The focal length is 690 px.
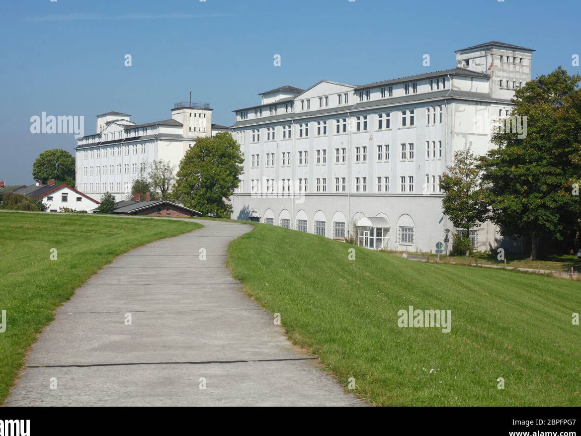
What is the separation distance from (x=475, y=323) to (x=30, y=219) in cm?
3922

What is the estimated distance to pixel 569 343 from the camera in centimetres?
2035

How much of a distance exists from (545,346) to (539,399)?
29.5 ft

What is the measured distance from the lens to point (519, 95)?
66.2 meters

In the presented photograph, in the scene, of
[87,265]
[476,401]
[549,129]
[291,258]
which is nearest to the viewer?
[476,401]

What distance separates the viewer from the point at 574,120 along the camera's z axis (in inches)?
2269

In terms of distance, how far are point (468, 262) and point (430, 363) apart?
54.1 metres

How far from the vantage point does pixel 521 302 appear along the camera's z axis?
3179cm

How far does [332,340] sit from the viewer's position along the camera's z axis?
10731mm

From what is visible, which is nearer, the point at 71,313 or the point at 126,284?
the point at 71,313

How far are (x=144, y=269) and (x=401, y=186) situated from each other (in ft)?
204

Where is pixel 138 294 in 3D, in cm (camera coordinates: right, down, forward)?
(-330, 166, 1482)

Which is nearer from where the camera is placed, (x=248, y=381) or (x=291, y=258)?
(x=248, y=381)

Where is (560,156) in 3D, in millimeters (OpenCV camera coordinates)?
(23703, -5415, 60601)

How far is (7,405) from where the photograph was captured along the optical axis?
7384mm

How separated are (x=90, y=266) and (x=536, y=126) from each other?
51767mm

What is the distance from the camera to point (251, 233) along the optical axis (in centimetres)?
3181

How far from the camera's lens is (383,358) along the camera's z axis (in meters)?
9.97

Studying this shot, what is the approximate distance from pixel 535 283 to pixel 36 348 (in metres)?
37.9

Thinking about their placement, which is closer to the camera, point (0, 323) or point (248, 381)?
point (248, 381)

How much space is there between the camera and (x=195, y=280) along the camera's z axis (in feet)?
55.7

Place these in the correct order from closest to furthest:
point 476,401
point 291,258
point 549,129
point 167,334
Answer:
point 476,401, point 167,334, point 291,258, point 549,129

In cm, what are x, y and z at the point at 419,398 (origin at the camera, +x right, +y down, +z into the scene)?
(151, 211, 806)
